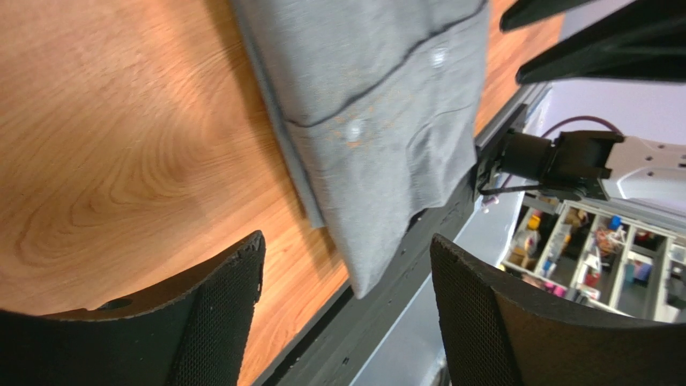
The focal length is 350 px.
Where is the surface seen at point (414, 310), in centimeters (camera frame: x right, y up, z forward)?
(8.9, -15.2, 46.3)

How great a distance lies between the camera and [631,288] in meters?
4.022

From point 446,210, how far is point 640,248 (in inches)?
205.42

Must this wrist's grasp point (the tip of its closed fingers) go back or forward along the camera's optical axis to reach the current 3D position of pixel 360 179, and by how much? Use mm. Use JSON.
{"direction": "forward", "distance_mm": 38}

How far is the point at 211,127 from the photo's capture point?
14.5 centimetres

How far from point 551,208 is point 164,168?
5.453 meters

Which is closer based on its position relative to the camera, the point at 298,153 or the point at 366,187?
the point at 298,153

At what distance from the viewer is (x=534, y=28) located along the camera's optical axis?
475 mm

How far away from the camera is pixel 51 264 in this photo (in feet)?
0.378

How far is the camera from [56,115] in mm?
103

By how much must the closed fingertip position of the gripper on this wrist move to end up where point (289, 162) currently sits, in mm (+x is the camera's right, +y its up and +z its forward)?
(-29, 36, 26)

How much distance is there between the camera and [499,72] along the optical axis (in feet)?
1.387

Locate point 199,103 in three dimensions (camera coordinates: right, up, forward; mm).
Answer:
(-59, 37, 137)

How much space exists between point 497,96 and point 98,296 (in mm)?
458

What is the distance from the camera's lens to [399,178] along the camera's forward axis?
9.04 inches

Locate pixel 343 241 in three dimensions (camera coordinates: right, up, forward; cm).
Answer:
(-0.2, -2.7, 20.6)

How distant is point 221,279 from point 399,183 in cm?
15.3

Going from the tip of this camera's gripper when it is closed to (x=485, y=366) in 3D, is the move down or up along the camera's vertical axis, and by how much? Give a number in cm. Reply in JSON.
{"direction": "down", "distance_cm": 2.5}

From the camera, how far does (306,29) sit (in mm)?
130

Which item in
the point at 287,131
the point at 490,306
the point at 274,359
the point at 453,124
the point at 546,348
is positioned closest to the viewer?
the point at 546,348

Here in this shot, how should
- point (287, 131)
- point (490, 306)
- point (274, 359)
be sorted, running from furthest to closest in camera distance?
point (274, 359) → point (287, 131) → point (490, 306)

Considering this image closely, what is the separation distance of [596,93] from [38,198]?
824mm

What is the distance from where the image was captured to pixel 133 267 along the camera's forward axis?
0.139m

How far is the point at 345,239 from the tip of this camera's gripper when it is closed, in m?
0.057

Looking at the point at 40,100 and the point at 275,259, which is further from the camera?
the point at 275,259

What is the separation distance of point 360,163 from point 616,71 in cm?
13.2
